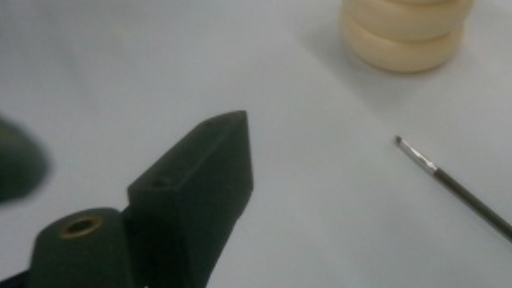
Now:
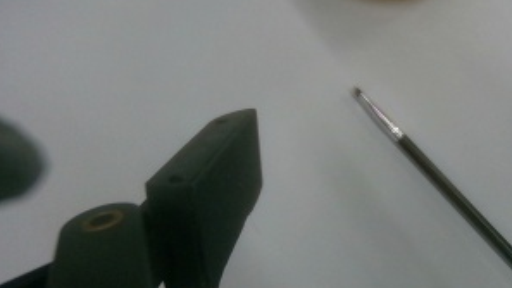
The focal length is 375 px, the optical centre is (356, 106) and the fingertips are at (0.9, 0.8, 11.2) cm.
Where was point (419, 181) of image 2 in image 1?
[455, 202]
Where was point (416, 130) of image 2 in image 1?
[446, 164]
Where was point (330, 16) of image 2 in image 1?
[368, 88]
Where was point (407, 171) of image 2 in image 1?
[444, 196]
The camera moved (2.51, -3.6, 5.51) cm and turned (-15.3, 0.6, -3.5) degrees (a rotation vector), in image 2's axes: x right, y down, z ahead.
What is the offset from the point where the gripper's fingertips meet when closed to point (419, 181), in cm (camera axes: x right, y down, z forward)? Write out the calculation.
Same point in image 1: (455, 202)
Lens distortion: small
Corrected for the turn = (455, 202) rotated by (15.3, -0.6, 3.5) degrees = (445, 105)
Parallax in y = 105 - 181 = -76 px
Pixels from centre = 105 - 106 = -1 px
Depth = (focal length · move down - pixels from centre · move ahead) / parallax = (375 · (-3.6) - (-1) · 5.51) / (-76) = (-1350 - (-5.51)) / (-76) = -1344.49 / (-76) = 17.7 cm
Right of the camera = (x - centre x) · depth / focal length = (419 - 356) · 17.7 / 375 = 3.0 cm
Down from the camera = (y - centre y) · depth / focal length = (181 - 106) · 17.7 / 375 = 3.5 cm
Offset = (right, down, depth) - fingertips = (3.0, 3.5, 17.7) - (0.9, 0.8, 11.2) = (2.1, 2.7, 6.5) cm
Between the fingers? no
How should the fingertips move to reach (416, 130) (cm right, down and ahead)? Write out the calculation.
Same point in image 1: (446, 164)
Lens distortion: small
Corrected for the turn = (446, 164) rotated by (15.3, -0.6, 3.5) degrees = (441, 68)
Parallax in y = 68 - 130 = -62 px
Pixels from centre = 68 - 106 = -38 px
Depth = (focal length · move down - pixels from centre · move ahead) / parallax = (375 · (-3.6) - (-38) · 5.51) / (-62) = (-1350 - (-209.38)) / (-62) = -1140.62 / (-62) = 18.4 cm
Right of the camera = (x - centre x) · depth / focal length = (416 - 356) · 18.4 / 375 = 2.9 cm
Down from the camera = (y - centre y) · depth / focal length = (130 - 106) · 18.4 / 375 = 1.2 cm
Offset = (right, down, depth) - fingertips = (2.9, 1.2, 18.4) - (0.9, 0.8, 11.2) = (2.0, 0.4, 7.2) cm
Between the fingers? no
